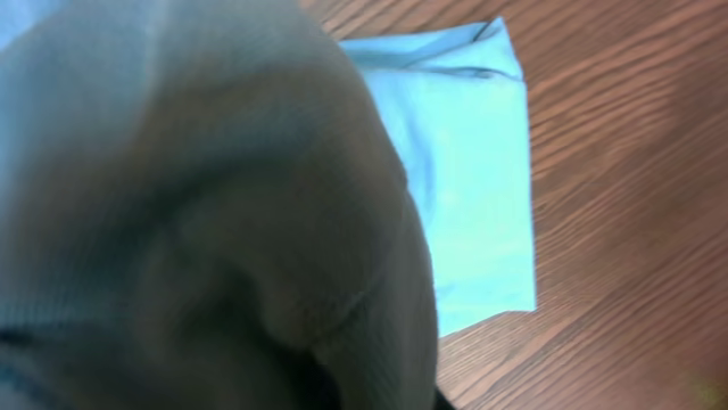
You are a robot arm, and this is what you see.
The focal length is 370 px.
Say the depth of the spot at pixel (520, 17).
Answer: around 0.21 metres
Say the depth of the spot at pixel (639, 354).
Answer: around 0.29 metres
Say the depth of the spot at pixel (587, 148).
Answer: around 0.24 metres
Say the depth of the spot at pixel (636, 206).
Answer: around 0.25 metres
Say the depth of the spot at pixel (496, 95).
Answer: around 0.20 metres
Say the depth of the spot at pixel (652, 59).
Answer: around 0.23 metres
